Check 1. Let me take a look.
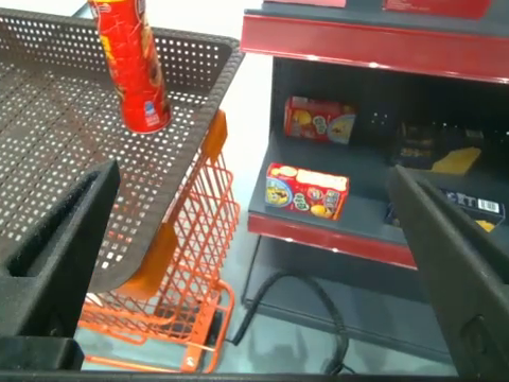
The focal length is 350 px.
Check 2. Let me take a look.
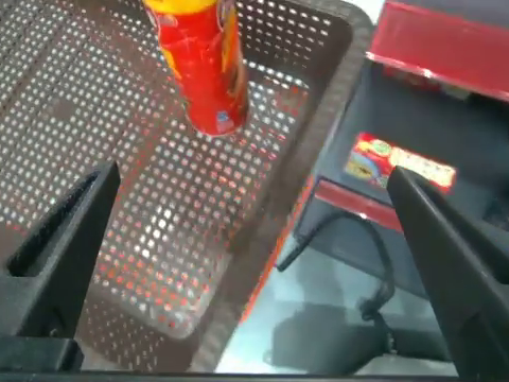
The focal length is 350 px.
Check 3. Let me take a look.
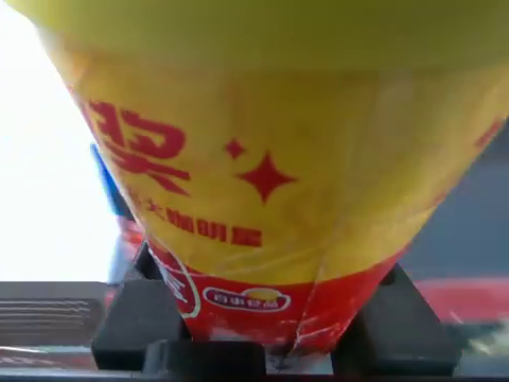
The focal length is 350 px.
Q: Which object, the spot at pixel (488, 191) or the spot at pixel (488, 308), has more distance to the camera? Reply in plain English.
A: The spot at pixel (488, 191) is further.
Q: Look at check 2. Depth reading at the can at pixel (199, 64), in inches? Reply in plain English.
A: About 8.9 in.
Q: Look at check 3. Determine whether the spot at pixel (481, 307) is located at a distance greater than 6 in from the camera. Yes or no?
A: yes
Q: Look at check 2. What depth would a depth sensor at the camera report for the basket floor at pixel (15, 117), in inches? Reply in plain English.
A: I'd estimate 14.5 in.
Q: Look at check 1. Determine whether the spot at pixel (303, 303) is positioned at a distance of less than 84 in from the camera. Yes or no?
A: yes
